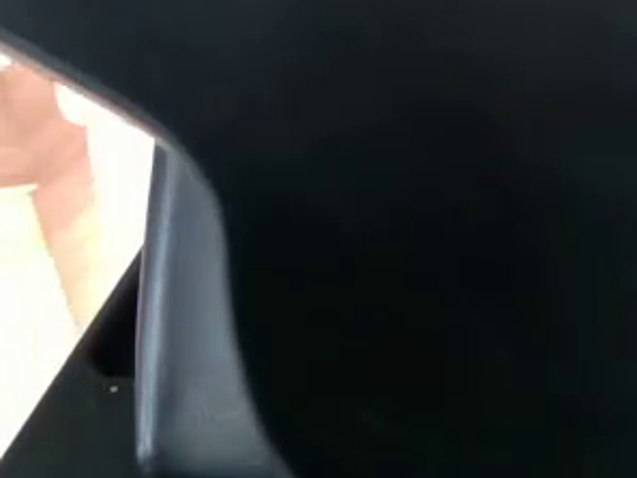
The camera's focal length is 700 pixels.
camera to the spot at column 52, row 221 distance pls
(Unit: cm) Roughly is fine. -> Roughly 77 centimeters.
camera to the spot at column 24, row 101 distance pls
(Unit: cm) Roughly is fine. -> Roughly 76 centimeters.
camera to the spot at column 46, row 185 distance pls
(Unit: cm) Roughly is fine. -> Roughly 77 centimeters.
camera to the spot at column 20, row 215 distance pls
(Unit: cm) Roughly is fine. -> Roughly 81 centimeters.
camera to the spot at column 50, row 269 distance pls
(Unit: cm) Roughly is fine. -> Roughly 80 centimeters.
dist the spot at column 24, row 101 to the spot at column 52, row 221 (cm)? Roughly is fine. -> Roughly 13 centimeters.
